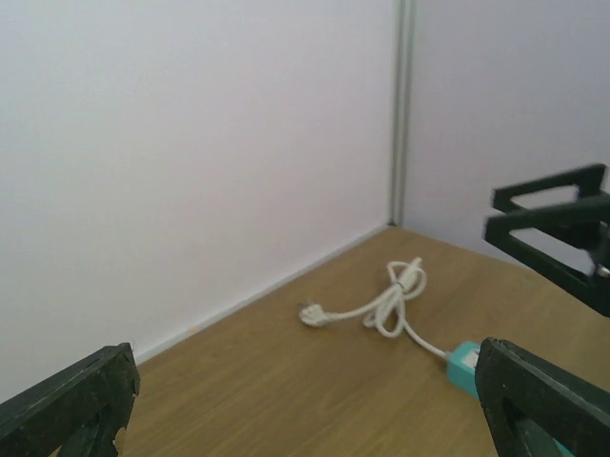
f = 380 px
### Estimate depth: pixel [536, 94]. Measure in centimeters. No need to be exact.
60 cm, roughly.

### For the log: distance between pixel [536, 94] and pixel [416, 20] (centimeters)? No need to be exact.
That's roughly 26 cm.

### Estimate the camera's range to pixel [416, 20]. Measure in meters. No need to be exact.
It's 0.70 m away.

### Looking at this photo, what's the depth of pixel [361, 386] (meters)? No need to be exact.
Maybe 0.45 m.

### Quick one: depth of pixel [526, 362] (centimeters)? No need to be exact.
It's roughly 7 cm from the lens.

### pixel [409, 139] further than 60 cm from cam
yes

